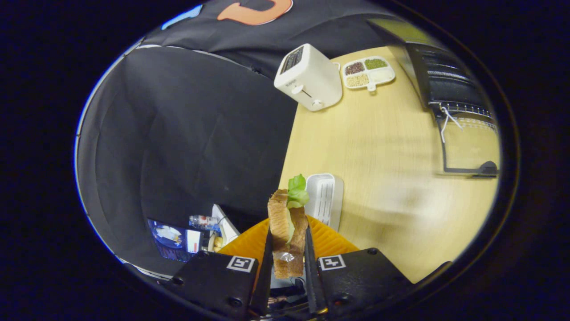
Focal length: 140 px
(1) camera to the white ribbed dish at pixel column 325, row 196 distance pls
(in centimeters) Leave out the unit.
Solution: 34.1
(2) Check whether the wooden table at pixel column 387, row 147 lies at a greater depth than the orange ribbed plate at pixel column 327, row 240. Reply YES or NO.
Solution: YES
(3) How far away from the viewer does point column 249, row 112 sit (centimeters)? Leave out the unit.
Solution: 69.7
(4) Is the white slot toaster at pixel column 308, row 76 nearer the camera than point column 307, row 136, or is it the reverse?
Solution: white slot toaster at pixel column 308, row 76
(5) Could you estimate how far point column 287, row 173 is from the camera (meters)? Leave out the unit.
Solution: 0.471
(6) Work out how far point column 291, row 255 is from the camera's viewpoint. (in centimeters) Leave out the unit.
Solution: 9.9
